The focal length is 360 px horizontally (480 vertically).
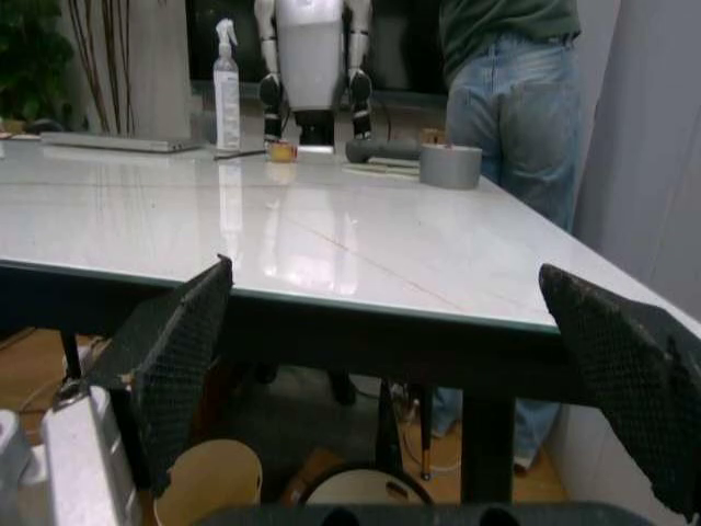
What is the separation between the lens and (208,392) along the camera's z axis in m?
1.121

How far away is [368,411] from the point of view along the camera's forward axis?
125.0cm

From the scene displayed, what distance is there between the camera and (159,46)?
258.8 cm

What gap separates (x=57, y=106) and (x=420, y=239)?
3.234 m

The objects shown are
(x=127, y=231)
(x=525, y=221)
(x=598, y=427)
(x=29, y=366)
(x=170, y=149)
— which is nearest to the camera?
(x=127, y=231)

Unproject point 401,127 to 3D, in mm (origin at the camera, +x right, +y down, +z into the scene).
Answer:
(367, -716, 2506)

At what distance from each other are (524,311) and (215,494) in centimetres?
91.0

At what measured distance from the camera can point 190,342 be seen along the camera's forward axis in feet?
0.296

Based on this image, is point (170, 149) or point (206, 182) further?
point (170, 149)

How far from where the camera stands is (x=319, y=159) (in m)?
0.834

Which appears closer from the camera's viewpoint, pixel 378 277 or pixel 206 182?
pixel 378 277

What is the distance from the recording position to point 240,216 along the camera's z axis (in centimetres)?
38.3

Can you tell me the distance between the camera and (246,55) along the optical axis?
241.7 centimetres

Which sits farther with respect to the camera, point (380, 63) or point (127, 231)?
point (380, 63)

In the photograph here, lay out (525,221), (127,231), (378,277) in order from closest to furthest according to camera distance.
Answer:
(378,277) → (127,231) → (525,221)

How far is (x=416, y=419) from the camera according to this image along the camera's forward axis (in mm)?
1381

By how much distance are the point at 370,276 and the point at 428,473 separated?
3.570 ft

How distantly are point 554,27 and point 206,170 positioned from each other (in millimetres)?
924

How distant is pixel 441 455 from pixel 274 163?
3.231 ft

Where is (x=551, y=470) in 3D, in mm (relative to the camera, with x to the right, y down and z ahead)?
(715, 551, 1244)

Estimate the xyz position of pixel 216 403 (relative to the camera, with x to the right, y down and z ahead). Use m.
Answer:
(-0.438, 0.347, 1.159)

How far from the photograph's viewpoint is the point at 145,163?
0.638m

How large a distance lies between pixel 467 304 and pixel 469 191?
0.398 metres
